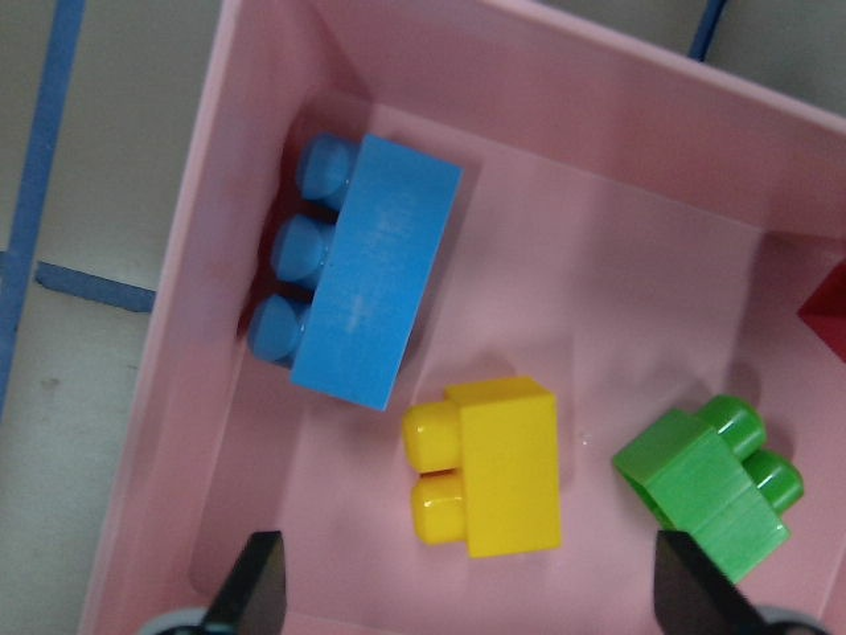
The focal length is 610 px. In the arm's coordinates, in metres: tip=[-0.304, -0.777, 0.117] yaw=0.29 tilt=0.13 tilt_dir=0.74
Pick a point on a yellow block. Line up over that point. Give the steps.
Yellow block: pixel (483, 446)
Spot straight below the gripper: (437, 457)
Gap right in the picture ≈ 0.018 m
Gap up in the picture ≈ 0.004 m
Picture right, in the arm's axes = (cos(yaw), sin(yaw)) = (cos(0.29), sin(0.29)) = (0.958, 0.286)
Picture up, in the arm's axes = (-sin(yaw), cos(yaw)) = (-0.286, 0.958)
Move = gap right × picture right + gap up × picture up = 0.018 × (0.958, 0.286) + 0.004 × (-0.286, 0.958) = (0.016, 0.009) m
Goal = tip + move = (-0.304, -0.777) + (0.016, 0.009) = (-0.288, -0.768) m
Length of the move = √(0.016² + 0.009²) = 0.018 m
Lined up already (within 0.02 m)? 0.018 < 0.02, so yes
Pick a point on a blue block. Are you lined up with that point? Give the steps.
Blue block: pixel (365, 265)
Spot straight below the gripper: (437, 457)
Gap right in the picture ≈ -0.026 m
Gap up in the picture ≈ 0.074 m
Picture right, in the arm's axes = (cos(yaw), sin(yaw)) = (cos(0.29), sin(0.29)) = (0.958, 0.286)
Picture up, in the arm's axes = (-sin(yaw), cos(yaw)) = (-0.286, 0.958)
Move = gap right × picture right + gap up × picture up = -0.026 × (0.958, 0.286) + 0.074 × (-0.286, 0.958) = (-0.046, 0.063) m
Goal = tip + move = (-0.304, -0.777) + (-0.046, 0.063) = (-0.350, -0.714) m
Length of the move = √((-0.046)² + 0.063²) = 0.078 m
Lined up (within 0.02 m)? 0.078 ≥ 0.02, so no
